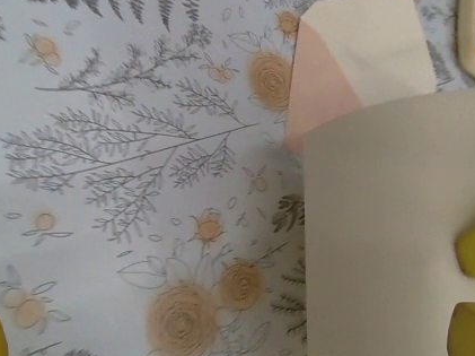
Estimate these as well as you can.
(1) Quick question: if the gripper goes left, does it move away from the envelope? (yes/no)
Solution: yes
(2) Considering only the image's vertical axis, to reach the envelope, which way does the letter need to move?
Solution: up
(3) Does the envelope lie closer to the camera than the letter, or farther from it?
Solution: farther
(4) In this photo, is the gripper on the right or the left side of the letter?
Solution: left
